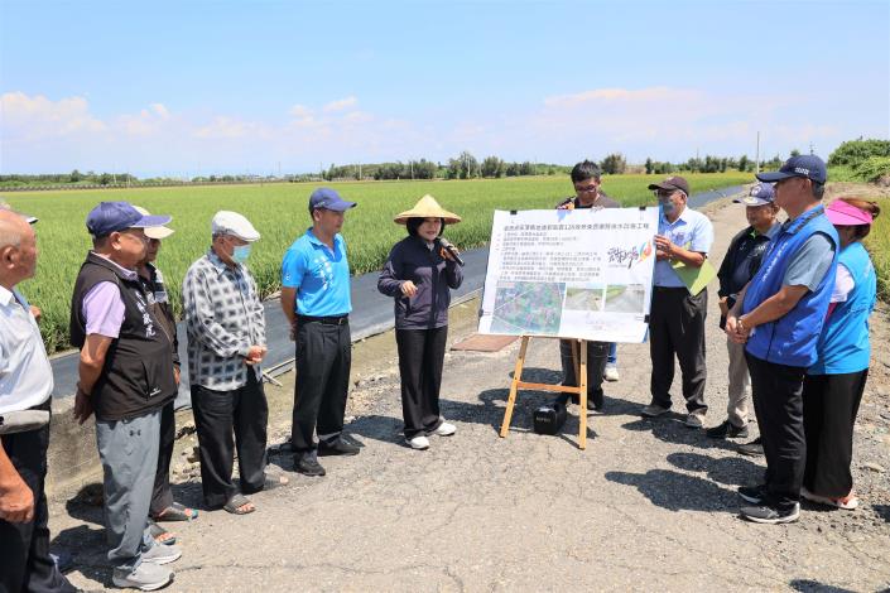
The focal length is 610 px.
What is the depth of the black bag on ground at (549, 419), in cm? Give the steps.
Opposite edges: (532, 419), (566, 419)
Actual span ≈ 28.0 cm
Apparent span = 566 − 532 = 34 px
Depth = focal length × actual span ÷ apparent span = 610 × 28.0 ÷ 34 = 502.4 cm
